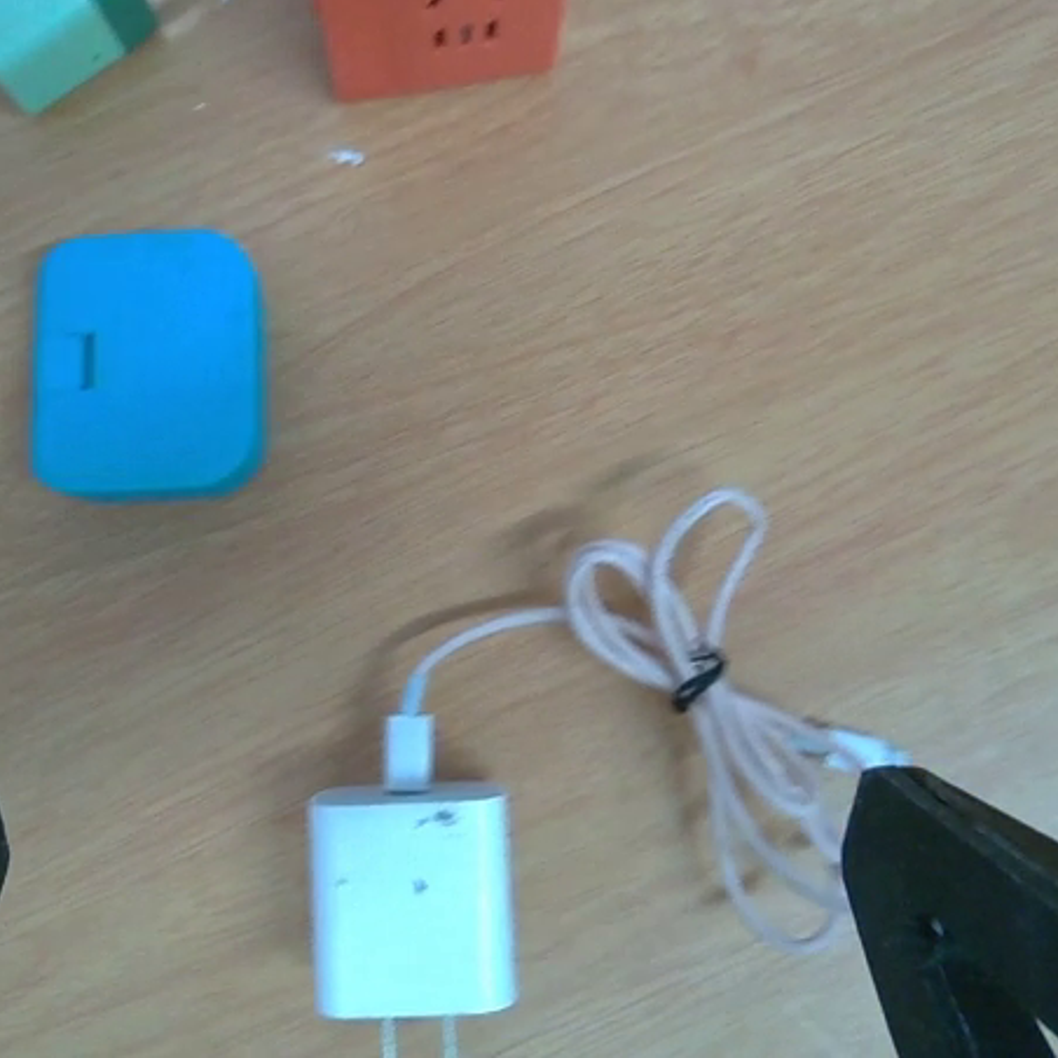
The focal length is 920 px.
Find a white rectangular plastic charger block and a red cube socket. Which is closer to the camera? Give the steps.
White rectangular plastic charger block: pixel (413, 895), depth ≈ 18.6 cm
Red cube socket: pixel (422, 10), depth ≈ 21.2 cm
Comparison: 18.6 < 21.2
Closer to the camera: white rectangular plastic charger block
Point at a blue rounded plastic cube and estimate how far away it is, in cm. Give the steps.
Position in the image: (148, 349)
Opposite edges: (147, 232), (147, 499)
Size in the image = 499 - 232 = 267 px
True size ≈ 6.6 cm
Depth = focal length · true size / size in the image = 920 · 6.6 / 267 = 22.7 cm
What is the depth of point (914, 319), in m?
0.23
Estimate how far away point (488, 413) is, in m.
0.23
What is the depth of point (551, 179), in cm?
24.0
